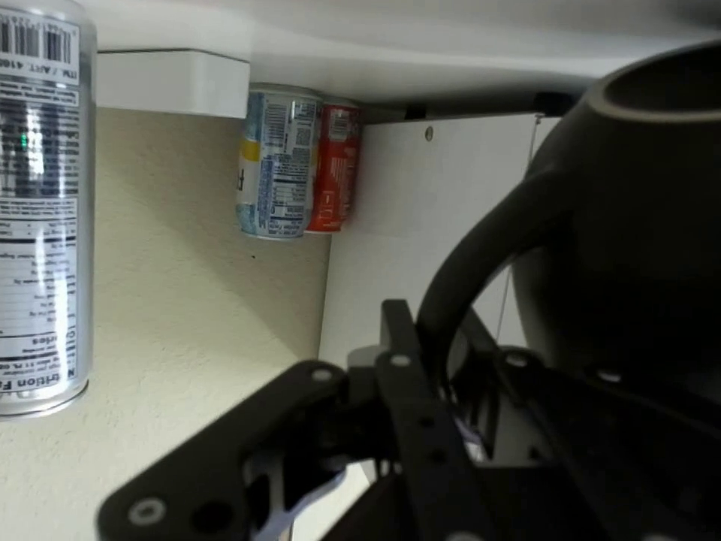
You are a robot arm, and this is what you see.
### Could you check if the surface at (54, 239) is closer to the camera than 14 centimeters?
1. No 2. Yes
1.

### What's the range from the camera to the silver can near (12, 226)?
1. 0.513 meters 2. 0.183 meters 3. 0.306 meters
2.

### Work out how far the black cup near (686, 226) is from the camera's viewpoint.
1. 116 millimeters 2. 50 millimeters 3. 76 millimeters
1.

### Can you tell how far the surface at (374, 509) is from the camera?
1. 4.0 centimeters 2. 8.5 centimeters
2.

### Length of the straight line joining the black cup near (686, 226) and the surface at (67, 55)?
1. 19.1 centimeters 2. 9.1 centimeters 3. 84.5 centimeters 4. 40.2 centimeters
1.

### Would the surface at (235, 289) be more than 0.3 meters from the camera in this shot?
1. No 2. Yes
2.

